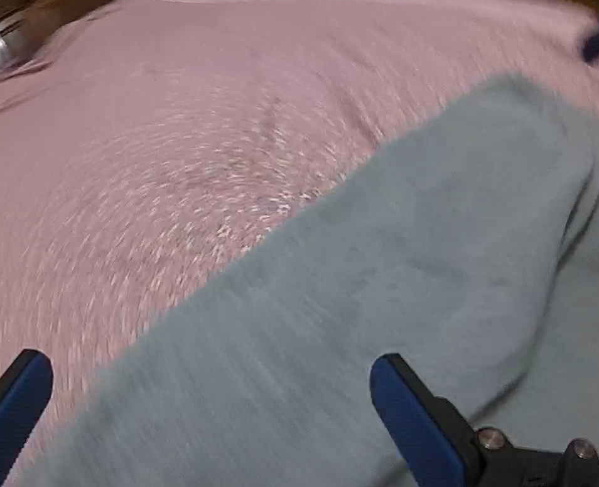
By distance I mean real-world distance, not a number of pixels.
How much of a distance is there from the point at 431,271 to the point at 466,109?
0.218m

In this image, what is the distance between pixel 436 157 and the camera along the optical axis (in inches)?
12.51

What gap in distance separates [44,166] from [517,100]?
26.19 inches

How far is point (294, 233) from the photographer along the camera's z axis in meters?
0.290

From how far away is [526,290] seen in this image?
0.230 meters

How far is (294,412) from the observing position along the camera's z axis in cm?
20.0

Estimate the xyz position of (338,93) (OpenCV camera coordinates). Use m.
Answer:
(0.052, -0.174, 0.431)

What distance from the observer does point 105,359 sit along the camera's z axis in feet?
0.793

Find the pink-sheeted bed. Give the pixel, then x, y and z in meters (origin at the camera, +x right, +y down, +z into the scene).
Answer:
(113,167), at (-0.229, -0.097, 0.432)

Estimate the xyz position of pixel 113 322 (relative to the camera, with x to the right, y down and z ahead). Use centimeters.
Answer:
(-14.0, 6.1, 26.5)

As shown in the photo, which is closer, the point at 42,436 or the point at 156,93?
the point at 42,436

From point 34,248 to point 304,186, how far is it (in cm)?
30.3

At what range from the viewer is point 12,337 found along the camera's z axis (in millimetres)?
270

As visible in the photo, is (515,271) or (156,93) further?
(156,93)

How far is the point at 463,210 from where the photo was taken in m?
0.273

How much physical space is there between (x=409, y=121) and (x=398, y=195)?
0.369 ft

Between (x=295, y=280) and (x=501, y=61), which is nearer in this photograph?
(x=295, y=280)

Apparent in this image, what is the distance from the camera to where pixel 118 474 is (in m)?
0.181
